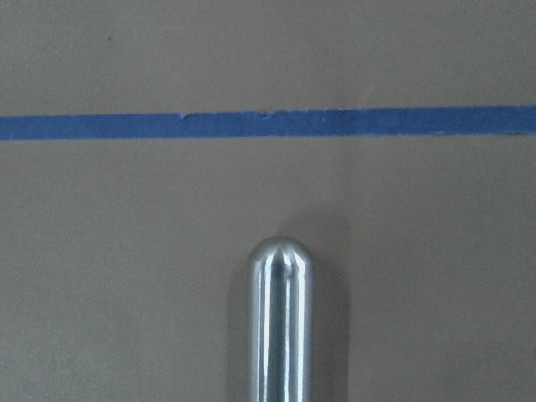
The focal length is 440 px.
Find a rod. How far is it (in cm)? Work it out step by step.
Pixel: (279, 262)
Opposite edges: (251, 346), (308, 346)
Size in pixels = 308 - 251 = 57 px
Real size ≈ 2.0 cm
Distance from the camera = focal length · real size / size in pixels = 440 · 2.0 / 57 = 15.4 cm
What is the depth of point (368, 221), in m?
0.158
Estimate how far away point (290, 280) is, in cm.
15.5
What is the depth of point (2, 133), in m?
0.180
